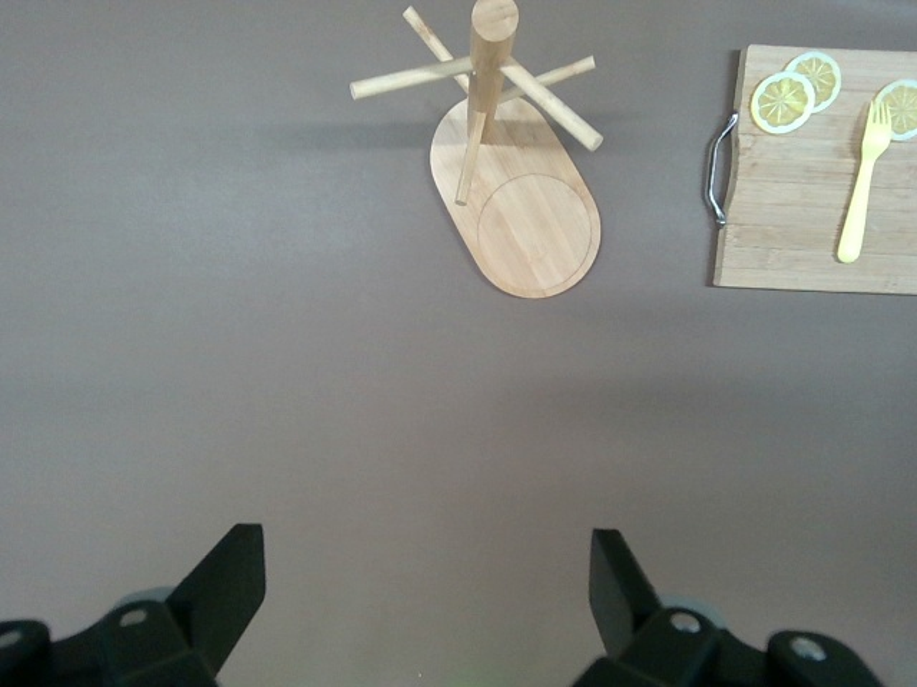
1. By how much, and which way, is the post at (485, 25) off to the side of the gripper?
Right by 0.02 m
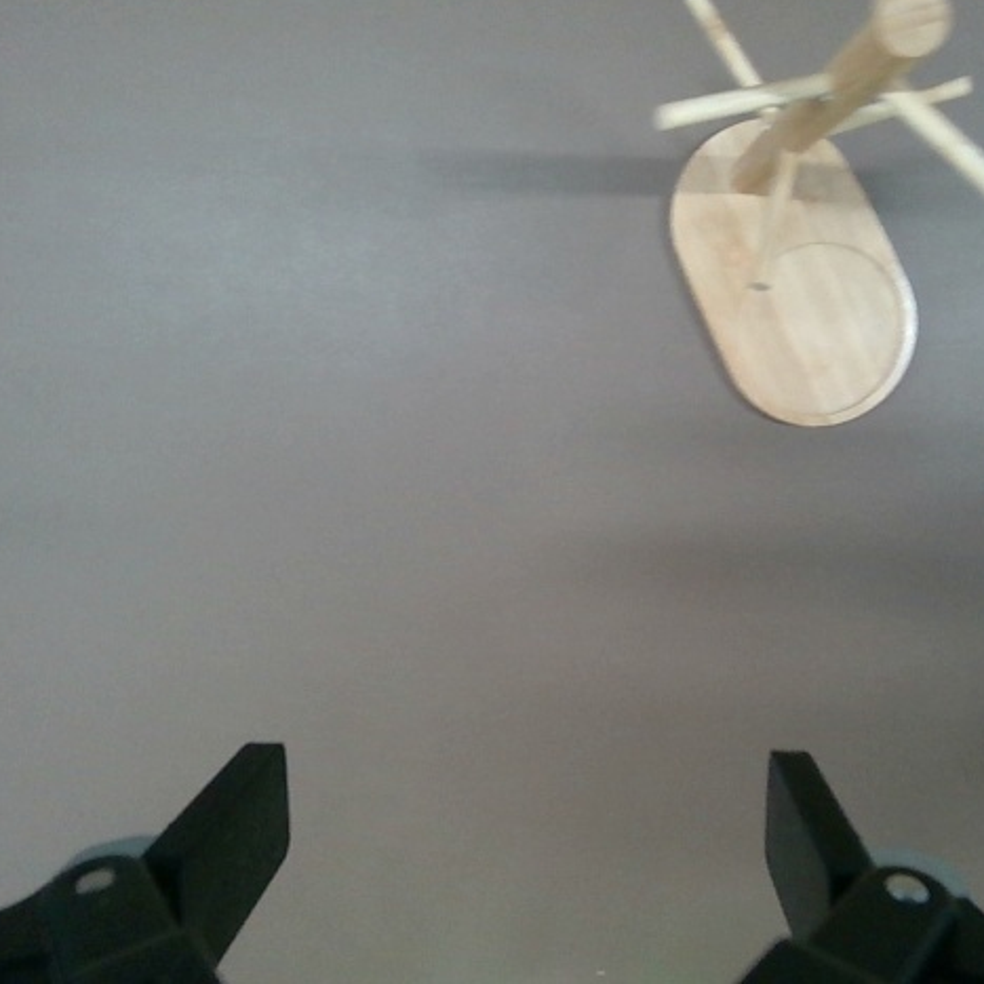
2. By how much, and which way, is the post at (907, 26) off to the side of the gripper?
Right by 0.12 m
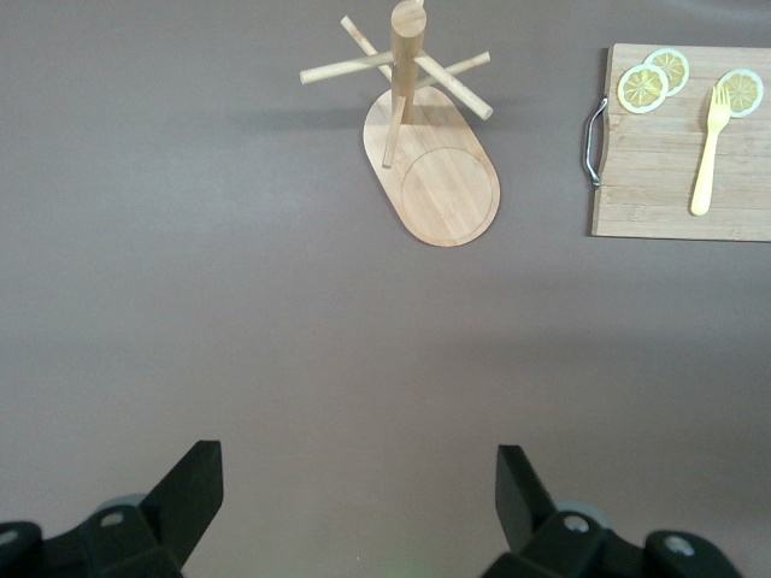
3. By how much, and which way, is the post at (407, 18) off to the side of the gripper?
Right by 0.02 m
